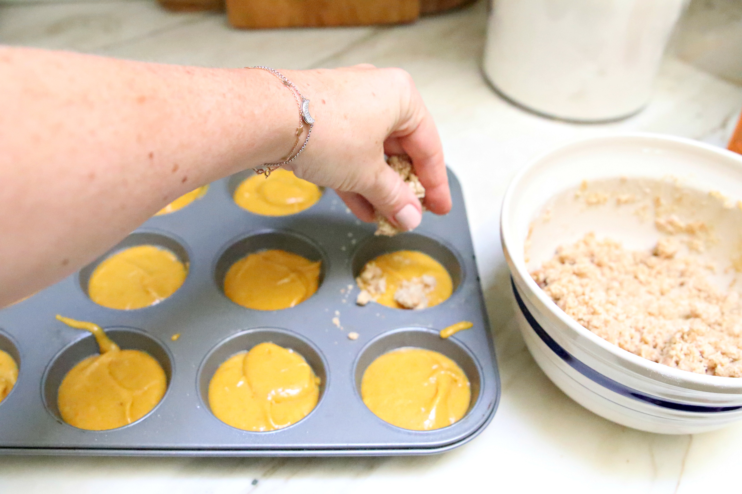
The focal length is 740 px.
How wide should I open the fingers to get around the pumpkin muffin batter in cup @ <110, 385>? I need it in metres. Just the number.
0.065
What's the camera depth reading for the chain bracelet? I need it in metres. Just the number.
0.392
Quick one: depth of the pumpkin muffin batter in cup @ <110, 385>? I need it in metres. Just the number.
0.458
